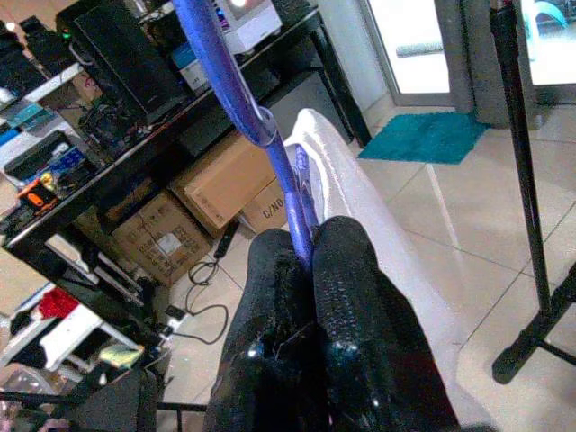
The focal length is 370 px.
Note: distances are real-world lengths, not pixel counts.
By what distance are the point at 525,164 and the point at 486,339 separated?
1.595 feet

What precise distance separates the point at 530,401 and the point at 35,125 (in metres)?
1.930

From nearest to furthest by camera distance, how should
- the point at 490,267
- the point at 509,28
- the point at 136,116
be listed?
the point at 509,28, the point at 490,267, the point at 136,116

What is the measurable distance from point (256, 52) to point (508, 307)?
1.179 meters

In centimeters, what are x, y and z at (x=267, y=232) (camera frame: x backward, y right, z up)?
(-9.1, -0.6, -0.5)

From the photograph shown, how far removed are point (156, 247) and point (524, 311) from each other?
145.2cm

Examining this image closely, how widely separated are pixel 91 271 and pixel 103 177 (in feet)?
1.649

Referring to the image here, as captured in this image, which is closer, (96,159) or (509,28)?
(509,28)

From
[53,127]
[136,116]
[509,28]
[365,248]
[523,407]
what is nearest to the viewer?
[365,248]

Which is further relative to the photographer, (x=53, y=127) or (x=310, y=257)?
(x=53, y=127)

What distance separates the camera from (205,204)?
147.5cm

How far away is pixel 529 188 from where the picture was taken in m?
0.666

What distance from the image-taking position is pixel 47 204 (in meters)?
1.193

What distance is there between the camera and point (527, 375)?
0.816 m

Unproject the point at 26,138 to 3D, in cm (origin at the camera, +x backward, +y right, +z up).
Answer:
(-155.2, -113.9, 31.6)

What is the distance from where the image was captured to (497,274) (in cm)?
100.6

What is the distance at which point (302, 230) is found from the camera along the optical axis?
0.283 ft

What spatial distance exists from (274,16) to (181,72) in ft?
1.344

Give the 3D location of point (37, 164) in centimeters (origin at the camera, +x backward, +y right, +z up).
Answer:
(-147.3, -103.7, 19.4)

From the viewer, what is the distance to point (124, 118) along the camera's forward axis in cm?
136.1

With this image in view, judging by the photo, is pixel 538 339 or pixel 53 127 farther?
pixel 53 127

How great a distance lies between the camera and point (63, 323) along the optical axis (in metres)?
1.533

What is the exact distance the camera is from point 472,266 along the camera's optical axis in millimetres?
1055
